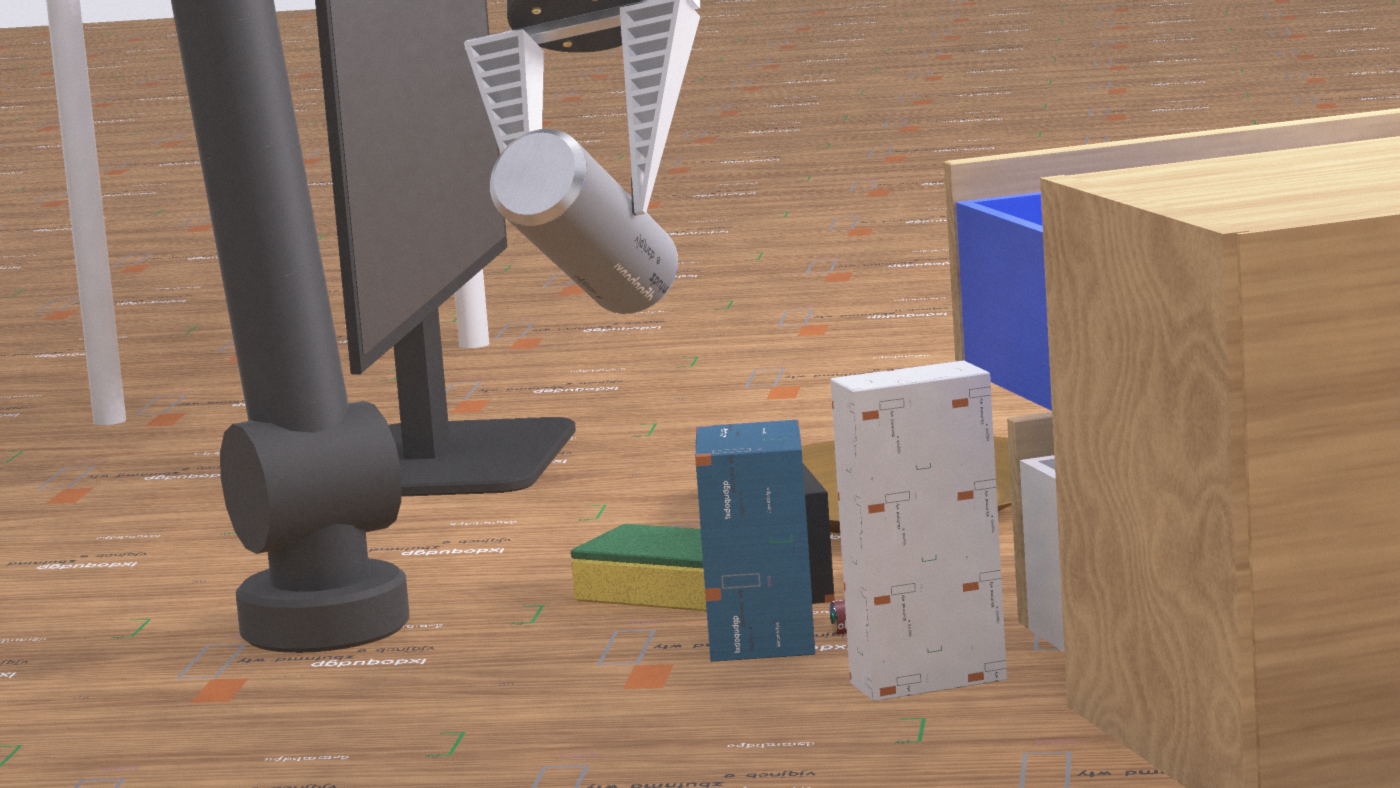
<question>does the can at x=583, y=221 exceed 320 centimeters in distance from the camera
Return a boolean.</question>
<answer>False</answer>
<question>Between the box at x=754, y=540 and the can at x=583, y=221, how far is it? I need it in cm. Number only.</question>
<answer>39</answer>
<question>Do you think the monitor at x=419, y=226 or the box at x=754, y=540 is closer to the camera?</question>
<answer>box</answer>
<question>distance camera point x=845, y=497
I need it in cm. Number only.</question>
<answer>195</answer>
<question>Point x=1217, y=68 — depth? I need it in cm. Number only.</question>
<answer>475</answer>
